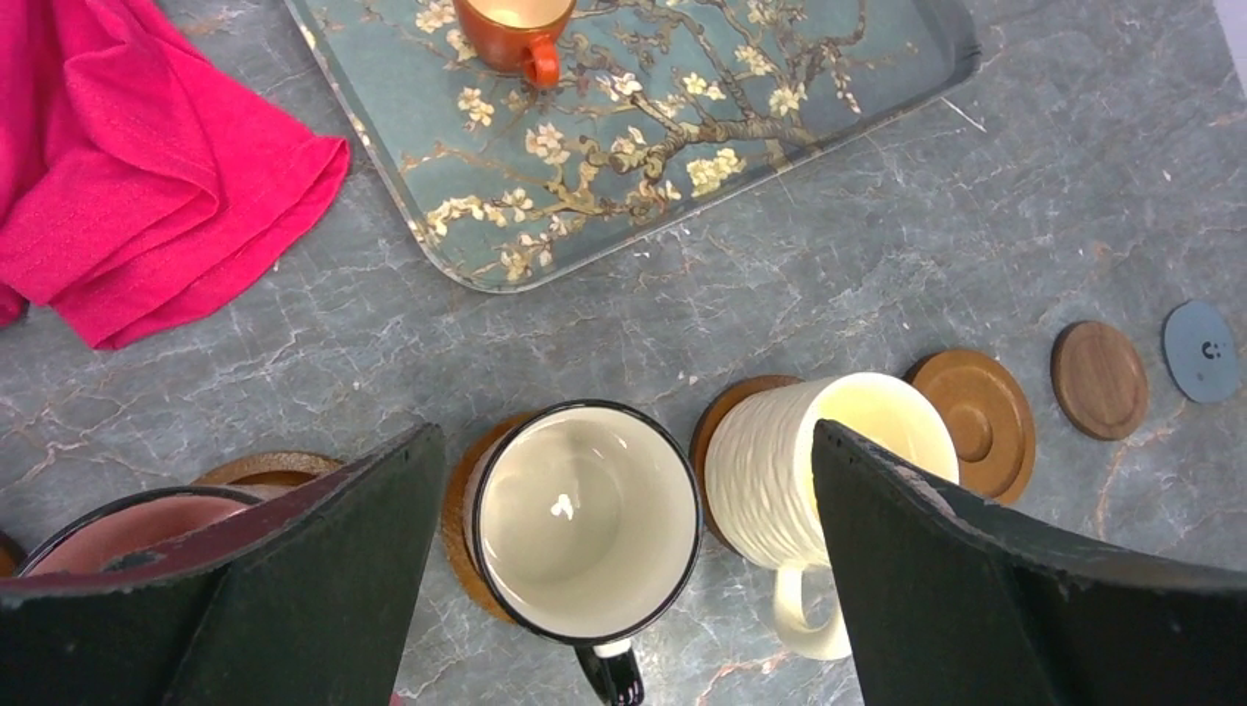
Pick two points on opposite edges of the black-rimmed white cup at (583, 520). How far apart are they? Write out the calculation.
Actual size ≈ 8.9 cm
Edges: (497, 441), (673, 601)
Size in the image = √((673 - 497)² + (601 - 441)²) = 238 px
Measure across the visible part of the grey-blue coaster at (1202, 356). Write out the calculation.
Actual size ≈ 8.1 cm
Edges: (1188, 303), (1212, 402)
Size in the image = √((1212 - 1188)² + (402 - 303)²) = 102 px
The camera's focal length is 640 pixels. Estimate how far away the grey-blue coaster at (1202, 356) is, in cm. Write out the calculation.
Depth = focal length · actual size / size in the image = 640 · 8.1 / 102 = 50.8 cm
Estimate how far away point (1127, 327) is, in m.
0.49
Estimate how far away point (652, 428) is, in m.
0.25
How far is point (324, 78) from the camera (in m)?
0.34
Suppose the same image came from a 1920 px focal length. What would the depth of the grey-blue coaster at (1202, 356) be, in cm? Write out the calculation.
Depth = focal length · actual size / size in the image = 1920 · 8.1 / 102 = 152.5 cm
